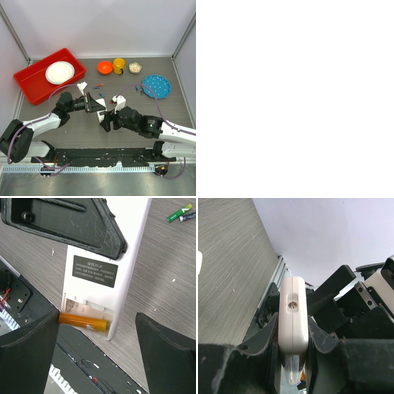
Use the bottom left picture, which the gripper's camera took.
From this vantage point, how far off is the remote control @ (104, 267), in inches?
about 4.5 inches
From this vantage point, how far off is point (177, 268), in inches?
about 11.0 inches
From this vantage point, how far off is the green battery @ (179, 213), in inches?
about 10.9 inches
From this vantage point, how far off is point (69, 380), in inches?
about 13.4 inches
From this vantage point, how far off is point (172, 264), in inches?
about 11.1 inches
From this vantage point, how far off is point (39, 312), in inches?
about 15.2 inches
